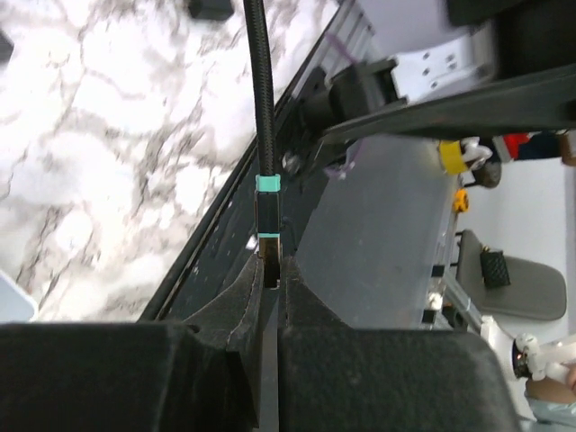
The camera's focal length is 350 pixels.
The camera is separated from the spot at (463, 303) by 84.8 centimetres.
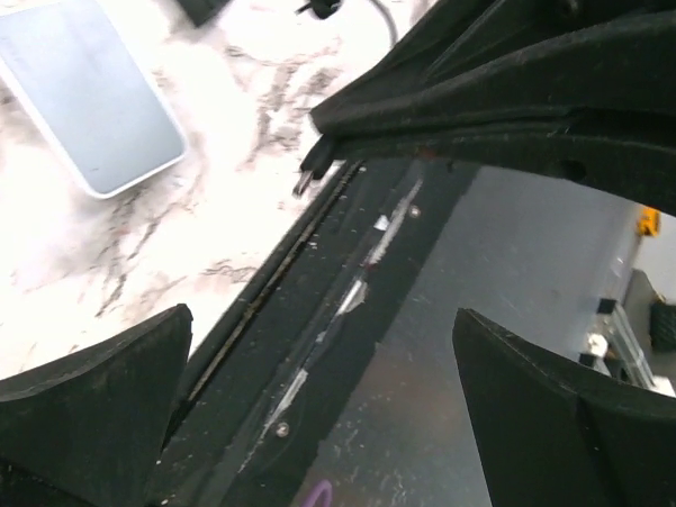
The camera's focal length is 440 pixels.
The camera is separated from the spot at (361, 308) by 40.5 centimetres.
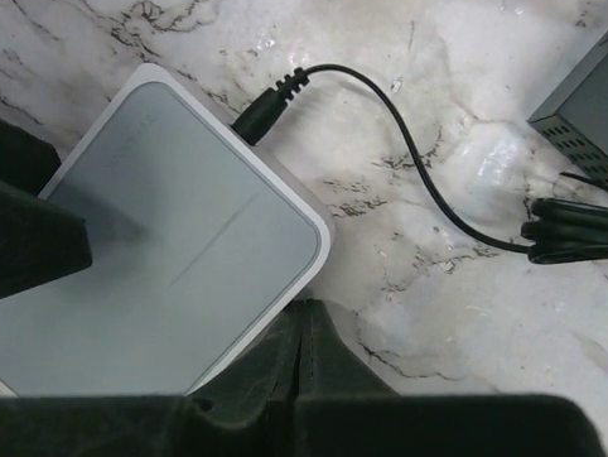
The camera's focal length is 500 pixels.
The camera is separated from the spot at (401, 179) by 14.5 centimetres.
